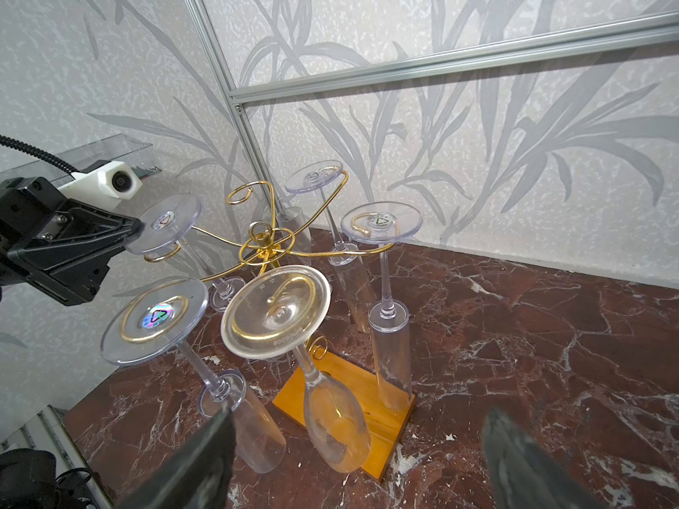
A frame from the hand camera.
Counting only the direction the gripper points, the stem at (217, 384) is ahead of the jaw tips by 0.125 m.
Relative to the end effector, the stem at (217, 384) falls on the left.
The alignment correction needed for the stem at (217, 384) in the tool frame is 0.124 m to the left and 0.128 m down.
